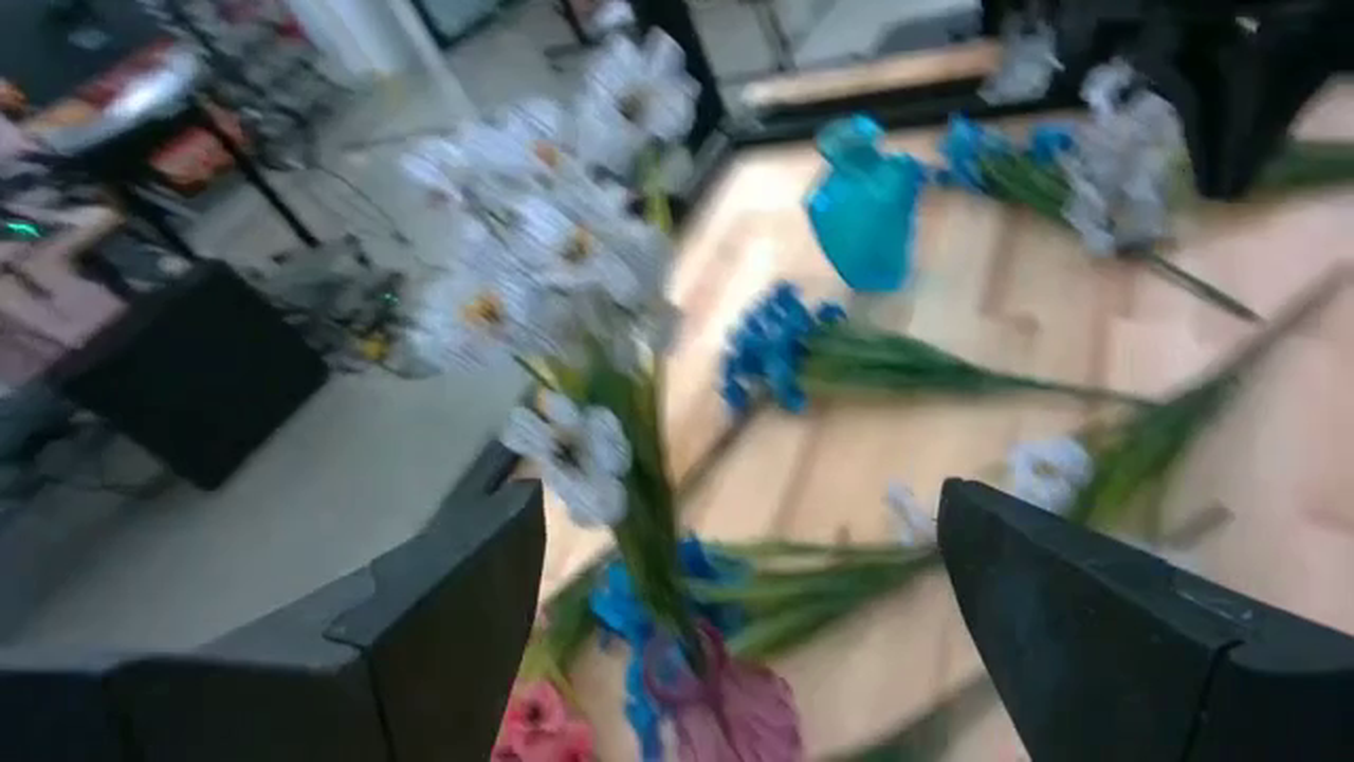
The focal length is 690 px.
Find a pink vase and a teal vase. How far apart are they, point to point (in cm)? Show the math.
Pink vase: pixel (726, 705), depth ≈ 30.0 cm
Teal vase: pixel (862, 202), depth ≈ 50.1 cm
Difference across the image ≈ 29.7 cm
Depth difference = 50.1 − 30.0 = 20.1 cm
Total distance = √(difference across the image² + depth difference²) = √(29.7² + 20.1²) = 35.9 cm
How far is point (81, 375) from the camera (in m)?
2.023
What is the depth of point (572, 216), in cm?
17.6
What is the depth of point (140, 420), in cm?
215.5
